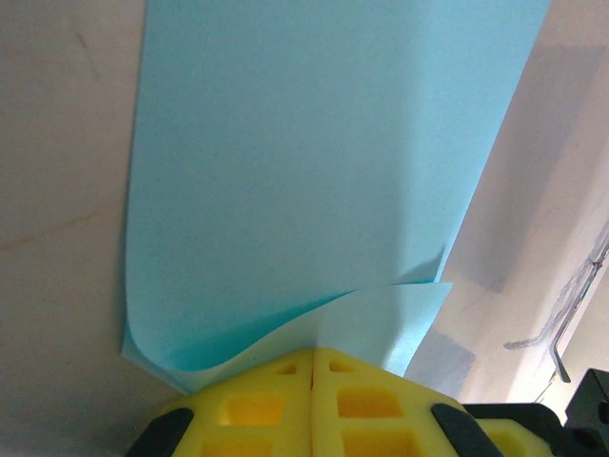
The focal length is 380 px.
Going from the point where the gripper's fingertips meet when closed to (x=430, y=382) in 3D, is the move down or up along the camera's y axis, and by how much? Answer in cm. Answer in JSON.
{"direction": "down", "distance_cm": 3.5}

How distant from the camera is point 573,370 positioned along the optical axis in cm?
57.4

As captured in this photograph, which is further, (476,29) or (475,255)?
(475,255)

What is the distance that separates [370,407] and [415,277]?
50 millimetres

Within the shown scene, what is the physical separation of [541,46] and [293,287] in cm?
10.9

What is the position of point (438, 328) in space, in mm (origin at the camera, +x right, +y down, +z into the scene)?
(53, 40, 148)

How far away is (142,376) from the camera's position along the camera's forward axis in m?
0.062

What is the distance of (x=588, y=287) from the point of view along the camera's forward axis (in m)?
0.415

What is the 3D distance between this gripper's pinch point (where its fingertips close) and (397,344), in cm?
3.8

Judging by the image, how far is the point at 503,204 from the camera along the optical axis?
0.145 meters

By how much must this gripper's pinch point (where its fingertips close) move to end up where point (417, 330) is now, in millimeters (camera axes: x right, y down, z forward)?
(36, -1, 31)

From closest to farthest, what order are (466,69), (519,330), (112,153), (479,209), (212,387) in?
1. (112,153)
2. (212,387)
3. (466,69)
4. (479,209)
5. (519,330)

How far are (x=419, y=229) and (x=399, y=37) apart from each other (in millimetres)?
50

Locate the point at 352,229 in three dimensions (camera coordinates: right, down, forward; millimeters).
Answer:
(11, 0, 84)

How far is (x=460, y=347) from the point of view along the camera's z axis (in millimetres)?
177

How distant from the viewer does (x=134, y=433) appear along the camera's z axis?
66 millimetres

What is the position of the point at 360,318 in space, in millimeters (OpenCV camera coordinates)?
(15, 24, 99)

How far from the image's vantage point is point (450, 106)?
0.300ft

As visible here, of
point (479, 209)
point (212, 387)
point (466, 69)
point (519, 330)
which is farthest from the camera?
point (519, 330)

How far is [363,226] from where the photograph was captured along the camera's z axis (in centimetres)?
8.6

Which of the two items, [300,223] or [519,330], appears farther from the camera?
[519,330]

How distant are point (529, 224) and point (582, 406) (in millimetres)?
82

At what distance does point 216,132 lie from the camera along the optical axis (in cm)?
5.4

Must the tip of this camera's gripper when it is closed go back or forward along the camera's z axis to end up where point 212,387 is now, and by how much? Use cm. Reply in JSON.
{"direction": "back", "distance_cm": 2.3}

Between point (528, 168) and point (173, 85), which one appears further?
point (528, 168)

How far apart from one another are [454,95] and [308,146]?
4.7 centimetres

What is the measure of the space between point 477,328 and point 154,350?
17.0cm
